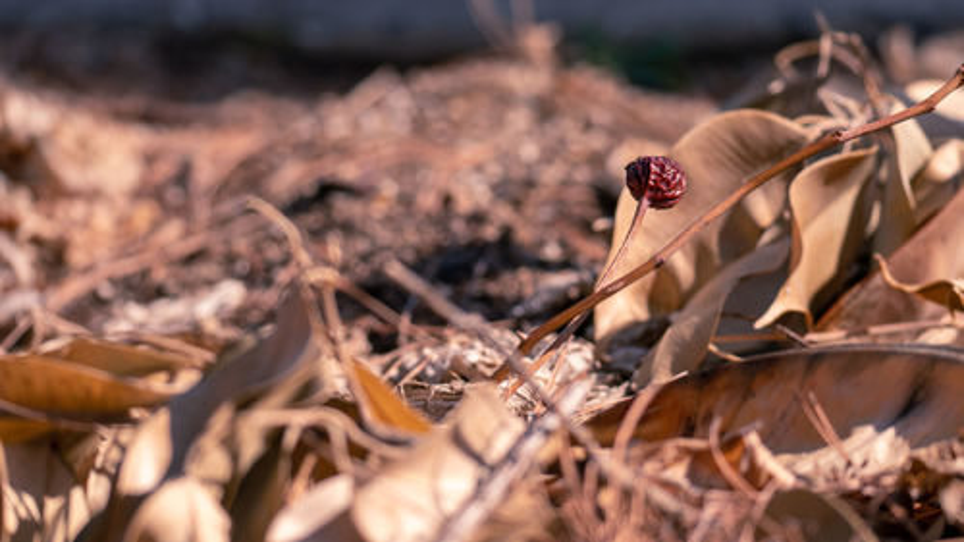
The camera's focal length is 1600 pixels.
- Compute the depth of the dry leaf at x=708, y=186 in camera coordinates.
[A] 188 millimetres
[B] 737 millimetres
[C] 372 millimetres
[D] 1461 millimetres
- C
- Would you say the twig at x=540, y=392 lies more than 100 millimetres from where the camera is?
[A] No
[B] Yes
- B
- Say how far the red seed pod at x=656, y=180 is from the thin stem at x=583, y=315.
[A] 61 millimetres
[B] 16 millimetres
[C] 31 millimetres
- C
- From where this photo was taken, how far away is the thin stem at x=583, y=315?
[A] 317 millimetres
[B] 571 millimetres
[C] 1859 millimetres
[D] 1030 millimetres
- A
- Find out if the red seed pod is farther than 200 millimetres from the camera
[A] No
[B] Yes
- B
